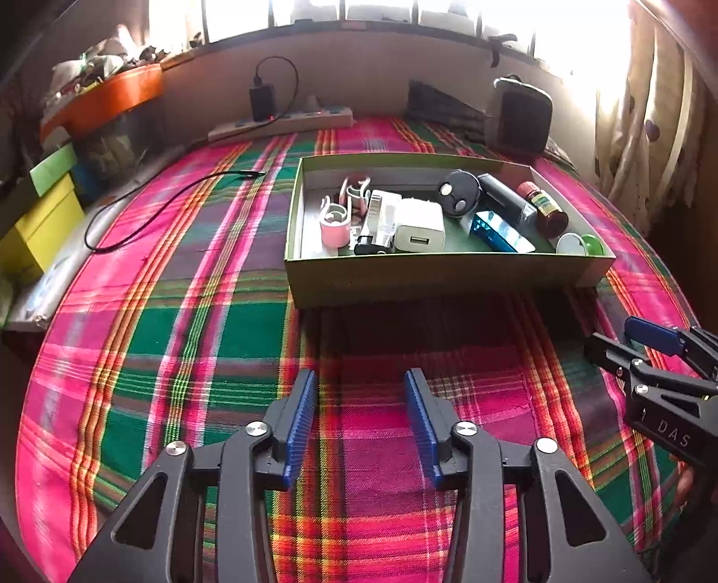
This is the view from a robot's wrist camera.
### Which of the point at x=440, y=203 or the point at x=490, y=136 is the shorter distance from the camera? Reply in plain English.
When the point at x=440, y=203 and the point at x=490, y=136 are compared by distance to the camera, the closer is the point at x=440, y=203.

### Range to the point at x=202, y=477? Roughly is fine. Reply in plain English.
In camera coordinates, the point at x=202, y=477 has a depth of 6 cm.

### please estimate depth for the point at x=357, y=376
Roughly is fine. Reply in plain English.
Looking through the camera, the point at x=357, y=376 is about 13 cm away.

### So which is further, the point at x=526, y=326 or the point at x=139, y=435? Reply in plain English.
Between the point at x=139, y=435 and the point at x=526, y=326, the one that lies farther from the camera is the point at x=526, y=326.

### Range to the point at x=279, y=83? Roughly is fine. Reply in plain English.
Looking through the camera, the point at x=279, y=83 is about 39 cm away.

